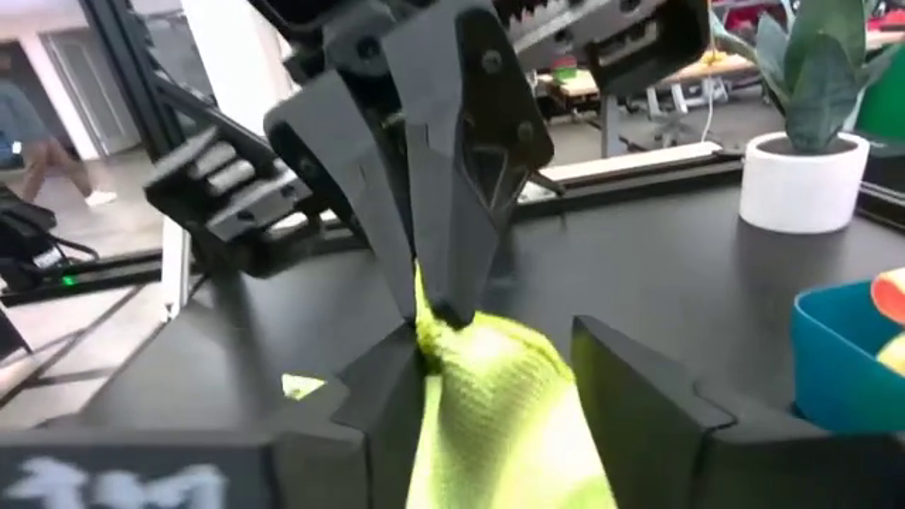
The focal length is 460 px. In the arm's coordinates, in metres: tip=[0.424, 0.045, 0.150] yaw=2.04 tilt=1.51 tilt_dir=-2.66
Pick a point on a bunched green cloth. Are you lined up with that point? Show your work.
Bunched green cloth: pixel (494, 396)
Going straight down, the gripper lands at: (498, 333)
Error right in the image ≈ -0.004 m
Error up in the image ≈ -0.016 m
Image right, in the arm's axes = (cos(yaw), sin(yaw)) = (cos(2.04), sin(2.04)) = (-0.452, 0.892)
Image up, in the arm's axes = (-sin(yaw), cos(yaw)) = (-0.892, -0.452)
Move = error right × image right + error up × image up = -0.004 × (-0.452, 0.892) + (-0.016) × (-0.892, -0.452) = (0.016, 0.004) m
Goal = tip + move = (0.424, 0.045) + (0.016, 0.004) = (0.440, 0.049) m
Distance to move = √(0.016² + 0.004²) = 0.016 m
Lined up (within 0.02 m)? 0.016 < 0.02, so yes
